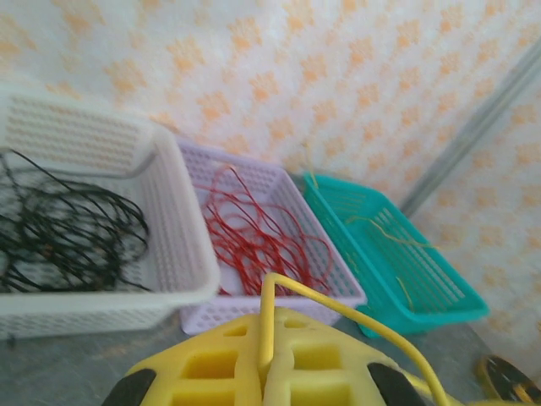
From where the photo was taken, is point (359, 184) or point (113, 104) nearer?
point (113, 104)

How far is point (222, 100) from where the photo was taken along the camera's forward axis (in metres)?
0.565

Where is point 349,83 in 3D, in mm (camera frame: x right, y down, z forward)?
(158, -229, 629)

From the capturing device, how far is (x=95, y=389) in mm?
303

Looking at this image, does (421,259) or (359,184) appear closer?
(421,259)

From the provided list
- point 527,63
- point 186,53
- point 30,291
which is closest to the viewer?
point 30,291

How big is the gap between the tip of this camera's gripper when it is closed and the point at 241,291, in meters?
0.397

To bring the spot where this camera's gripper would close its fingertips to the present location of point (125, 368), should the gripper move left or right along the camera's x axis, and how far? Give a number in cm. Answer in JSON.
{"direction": "left", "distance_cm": 14.2}

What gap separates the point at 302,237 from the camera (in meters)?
0.598

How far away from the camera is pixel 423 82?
0.689m

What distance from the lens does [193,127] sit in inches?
22.75

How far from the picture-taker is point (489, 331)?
0.744m

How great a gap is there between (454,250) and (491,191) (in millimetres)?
167

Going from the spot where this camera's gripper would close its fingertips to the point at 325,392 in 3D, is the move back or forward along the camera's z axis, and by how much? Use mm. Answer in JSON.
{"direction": "back", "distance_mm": 35}

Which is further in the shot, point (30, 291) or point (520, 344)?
point (520, 344)

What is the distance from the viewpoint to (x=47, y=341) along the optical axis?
31.5 cm

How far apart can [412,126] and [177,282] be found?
640mm

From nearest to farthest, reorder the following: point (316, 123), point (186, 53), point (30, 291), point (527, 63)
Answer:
1. point (30, 291)
2. point (186, 53)
3. point (316, 123)
4. point (527, 63)

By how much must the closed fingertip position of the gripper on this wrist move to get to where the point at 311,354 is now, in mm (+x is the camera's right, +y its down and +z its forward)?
(9, -2, -22)

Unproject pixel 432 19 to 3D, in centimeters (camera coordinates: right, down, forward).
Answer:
(30.3, -33.6, 60.1)

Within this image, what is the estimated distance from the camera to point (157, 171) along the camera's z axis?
51.1 cm

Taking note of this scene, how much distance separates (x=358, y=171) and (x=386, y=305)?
0.400 m

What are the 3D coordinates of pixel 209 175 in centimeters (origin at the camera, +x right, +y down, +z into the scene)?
(-10.9, -5.4, 63.5)

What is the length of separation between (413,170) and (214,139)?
54.9 centimetres

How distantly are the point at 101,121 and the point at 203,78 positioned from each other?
0.169 m

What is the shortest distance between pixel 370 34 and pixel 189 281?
514mm

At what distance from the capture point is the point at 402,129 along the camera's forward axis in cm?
75.7
